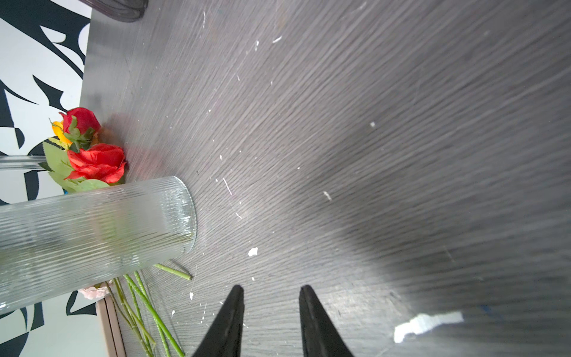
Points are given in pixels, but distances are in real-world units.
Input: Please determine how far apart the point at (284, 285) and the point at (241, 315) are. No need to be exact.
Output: 5 cm.
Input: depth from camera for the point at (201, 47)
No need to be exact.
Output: 17 cm.
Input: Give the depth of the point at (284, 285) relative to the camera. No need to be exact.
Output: 14 cm.
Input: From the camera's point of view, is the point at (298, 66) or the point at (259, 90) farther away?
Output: The point at (259, 90).
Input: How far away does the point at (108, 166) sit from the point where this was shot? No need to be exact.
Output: 32 cm.
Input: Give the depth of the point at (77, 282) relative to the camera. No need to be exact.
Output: 16 cm.
